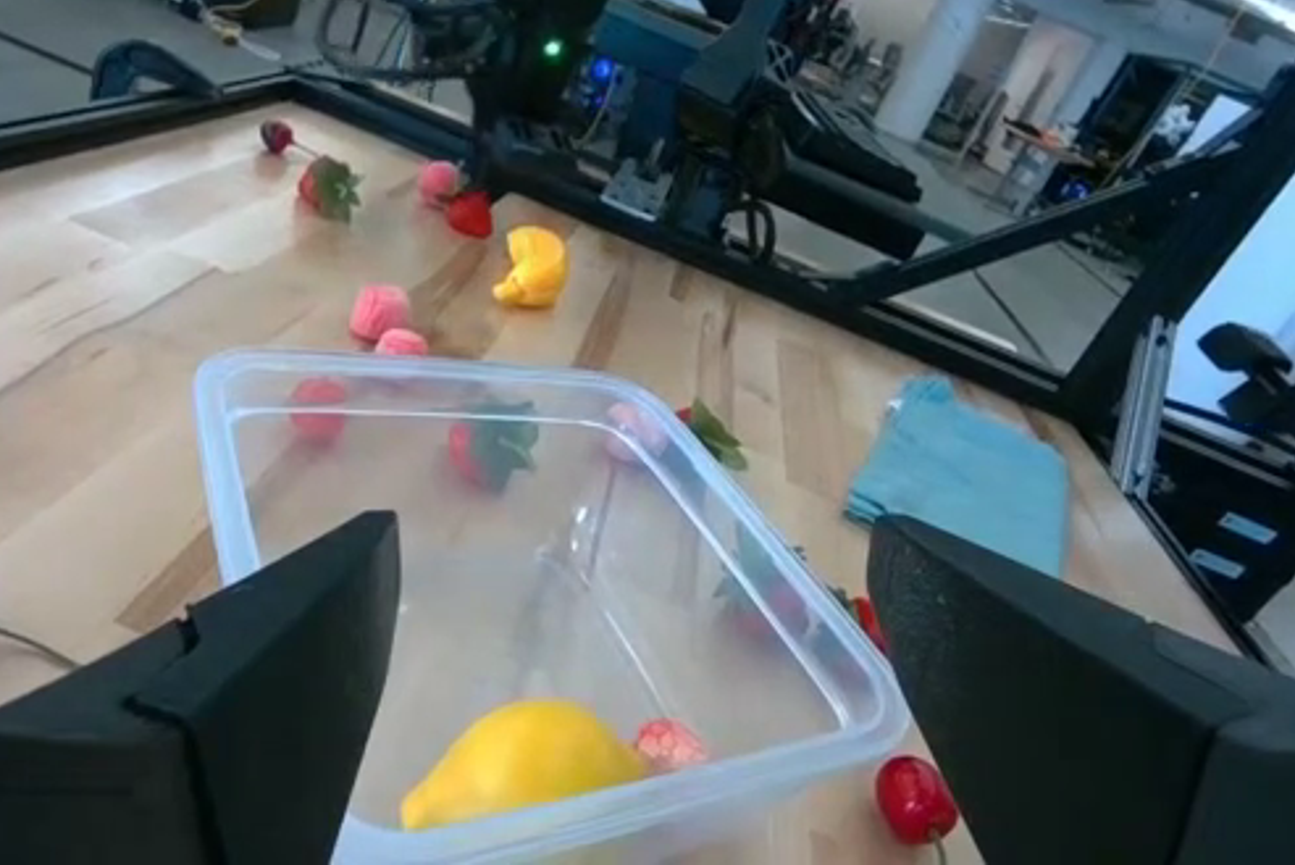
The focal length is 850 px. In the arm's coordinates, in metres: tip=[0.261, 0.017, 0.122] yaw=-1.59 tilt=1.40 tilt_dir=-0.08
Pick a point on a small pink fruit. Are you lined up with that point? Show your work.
Small pink fruit: at (668, 742)
Spot straight below the gripper: below the picture
Gap right in the picture ≈ 0.067 m
Gap up in the picture ≈ 0.082 m
Picture right, in the arm's axes = (cos(yaw), sin(yaw)) = (cos(-1.59), sin(-1.59)) = (-0.019, -1.000)
Picture up, in the arm's axes = (-sin(yaw), cos(yaw)) = (1.000, -0.019)
Move = gap right × picture right + gap up × picture up = 0.067 × (-0.019, -1.000) + 0.082 × (1.000, -0.019) = (0.081, -0.069) m
New position = tip + move = (0.261, 0.017) + (0.081, -0.069) = (0.342, -0.052) m
Length of the move = √(0.081² + (-0.069)²) = 0.106 m
Lined up (within 0.02 m)? 0.106 ≥ 0.02, so no
